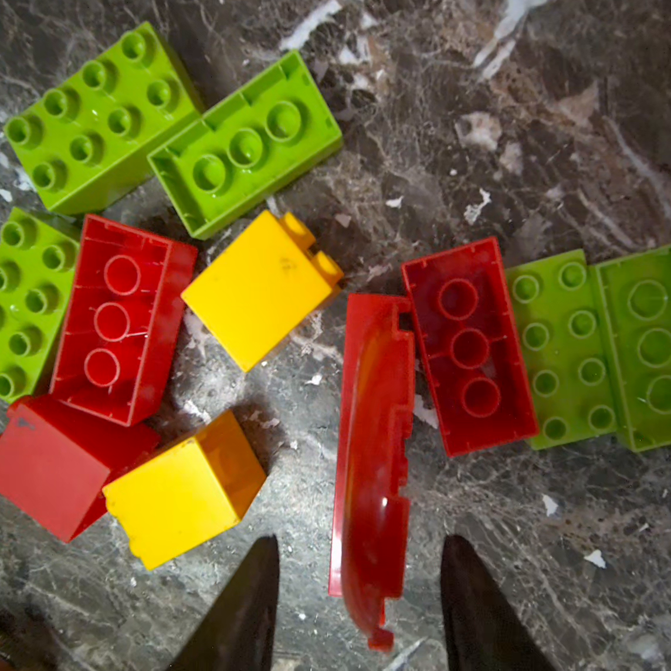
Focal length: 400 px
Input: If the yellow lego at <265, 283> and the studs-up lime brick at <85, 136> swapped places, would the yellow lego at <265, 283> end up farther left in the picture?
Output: yes
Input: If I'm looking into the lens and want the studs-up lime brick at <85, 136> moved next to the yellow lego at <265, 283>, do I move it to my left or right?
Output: left
